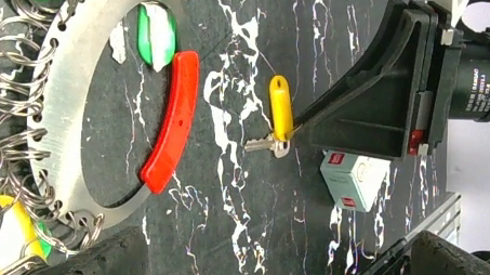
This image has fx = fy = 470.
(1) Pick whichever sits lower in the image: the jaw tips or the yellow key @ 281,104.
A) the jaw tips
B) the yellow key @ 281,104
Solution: A
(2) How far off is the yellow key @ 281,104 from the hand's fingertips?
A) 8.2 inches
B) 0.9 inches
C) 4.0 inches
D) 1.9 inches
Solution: A
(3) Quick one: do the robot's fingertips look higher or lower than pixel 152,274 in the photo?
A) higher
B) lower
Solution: A
